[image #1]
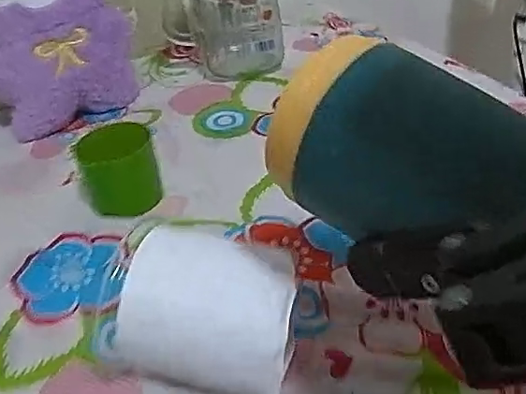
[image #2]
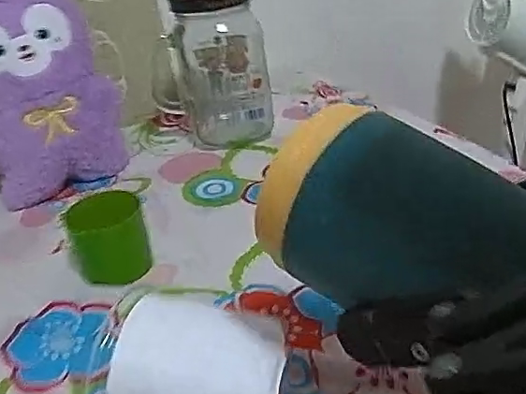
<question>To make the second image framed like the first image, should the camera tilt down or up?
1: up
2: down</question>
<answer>2</answer>
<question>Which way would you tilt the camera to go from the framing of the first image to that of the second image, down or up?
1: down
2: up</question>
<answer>2</answer>
